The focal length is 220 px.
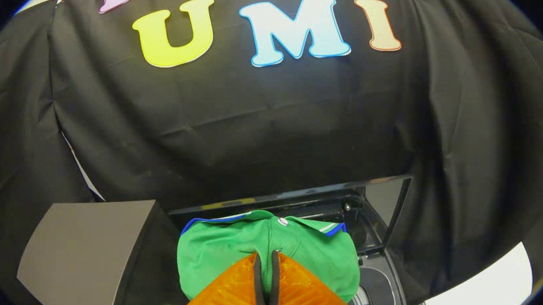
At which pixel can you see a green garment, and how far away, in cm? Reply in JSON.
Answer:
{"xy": [234, 243], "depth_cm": 14.3}

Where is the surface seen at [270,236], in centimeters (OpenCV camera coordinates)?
(-0.1, 7.0, 14.5)

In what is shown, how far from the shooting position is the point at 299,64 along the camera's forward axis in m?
0.720

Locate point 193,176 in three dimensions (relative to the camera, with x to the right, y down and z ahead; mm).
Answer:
(-330, 114, 870)

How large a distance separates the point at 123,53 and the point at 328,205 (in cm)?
91.4

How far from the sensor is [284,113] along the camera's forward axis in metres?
0.796

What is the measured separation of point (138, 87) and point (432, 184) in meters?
1.313

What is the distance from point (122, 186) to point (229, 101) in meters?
0.647

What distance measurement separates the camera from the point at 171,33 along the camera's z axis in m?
0.633

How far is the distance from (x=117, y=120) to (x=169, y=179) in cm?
37.5

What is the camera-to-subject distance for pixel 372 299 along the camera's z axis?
0.291 metres

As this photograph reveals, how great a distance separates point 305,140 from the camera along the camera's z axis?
84.5 centimetres

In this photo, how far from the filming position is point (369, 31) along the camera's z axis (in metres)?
0.659

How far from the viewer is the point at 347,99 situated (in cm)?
78.7

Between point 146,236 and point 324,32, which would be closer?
point 146,236

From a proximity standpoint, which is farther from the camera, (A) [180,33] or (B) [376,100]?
(B) [376,100]

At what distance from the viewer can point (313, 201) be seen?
282 mm

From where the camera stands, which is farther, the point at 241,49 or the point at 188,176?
the point at 188,176

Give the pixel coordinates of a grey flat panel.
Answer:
[82, 259]

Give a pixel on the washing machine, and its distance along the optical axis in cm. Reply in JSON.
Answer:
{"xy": [383, 292], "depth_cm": 28.8}
